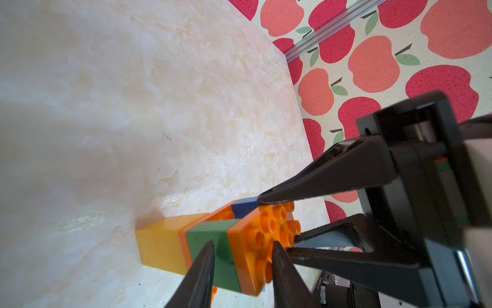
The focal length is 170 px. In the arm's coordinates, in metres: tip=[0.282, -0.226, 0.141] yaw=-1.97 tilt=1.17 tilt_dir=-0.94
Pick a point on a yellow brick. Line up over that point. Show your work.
Yellow brick: at (159, 246)
Spot straight below the gripper: (183, 245)
Error right in the picture: about -0.004 m
Error up in the picture: about -0.001 m
Picture right, in the arm's axes = (cos(yaw), sin(yaw)) = (cos(-1.97), sin(-1.97)) = (-0.389, -0.921)
Picture up, in the arm's axes = (-sin(yaw), cos(yaw)) = (0.921, -0.389)
Move = error right * picture right + error up * picture up = -0.004 * (-0.389, -0.921) + (-0.001) * (0.921, -0.389) = (0.001, 0.004) m
Target = tip + move = (0.282, -0.226) + (0.001, 0.004) = (0.283, -0.222) m
Distance to move = sqrt(0.001^2 + 0.004^2) = 0.004 m
Lined up already (within 0.02 m)? 0.004 < 0.02, so yes
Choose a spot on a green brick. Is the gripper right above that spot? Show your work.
Green brick: at (211, 230)
Spot straight below the gripper: (183, 245)
Error right in the picture: about -0.009 m (measured parallel to the ground, though from here the point appears right of the landing spot)
Error up in the picture: about 0.008 m
Picture right, in the arm's axes = (cos(yaw), sin(yaw)) = (cos(-1.97), sin(-1.97)) = (-0.389, -0.921)
Picture up, in the arm's axes = (-sin(yaw), cos(yaw)) = (0.921, -0.389)
Move = error right * picture right + error up * picture up = -0.009 * (-0.389, -0.921) + 0.008 * (0.921, -0.389) = (0.011, 0.005) m
Target = tip + move = (0.282, -0.226) + (0.011, 0.005) = (0.293, -0.221) m
Distance to move = sqrt(0.011^2 + 0.005^2) = 0.012 m
Lined up (within 0.02 m)? 0.012 < 0.02, so yes
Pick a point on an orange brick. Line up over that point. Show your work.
Orange brick: at (265, 226)
Spot straight below the gripper: (183, 245)
Error right in the picture: about 0.010 m
Error up in the picture: about 0.011 m
Picture right, in the arm's axes = (cos(yaw), sin(yaw)) = (cos(-1.97), sin(-1.97)) = (-0.389, -0.921)
Picture up, in the arm's axes = (-sin(yaw), cos(yaw)) = (0.921, -0.389)
Move = error right * picture right + error up * picture up = 0.010 * (-0.389, -0.921) + 0.011 * (0.921, -0.389) = (0.006, -0.013) m
Target = tip + move = (0.282, -0.226) + (0.006, -0.013) = (0.288, -0.239) m
Distance to move = sqrt(0.006^2 + (-0.013)^2) = 0.014 m
Lined up already (within 0.02 m)? 0.014 < 0.02, so yes
